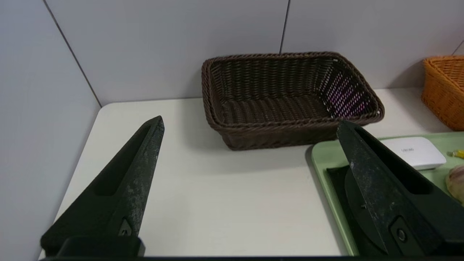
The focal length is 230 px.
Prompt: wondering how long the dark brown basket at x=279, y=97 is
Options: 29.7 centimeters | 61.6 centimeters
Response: 29.7 centimeters

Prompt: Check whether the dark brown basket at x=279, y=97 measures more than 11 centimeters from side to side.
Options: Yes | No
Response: Yes

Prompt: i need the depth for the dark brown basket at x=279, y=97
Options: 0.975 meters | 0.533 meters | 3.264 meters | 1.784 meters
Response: 0.533 meters

